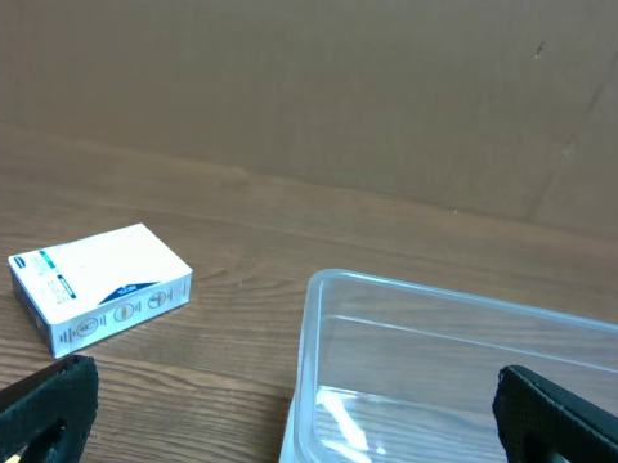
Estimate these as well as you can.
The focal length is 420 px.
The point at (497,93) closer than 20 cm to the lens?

No

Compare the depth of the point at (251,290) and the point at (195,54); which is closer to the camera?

The point at (251,290)

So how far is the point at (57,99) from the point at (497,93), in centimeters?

59.4 cm

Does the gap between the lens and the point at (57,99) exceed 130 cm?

No

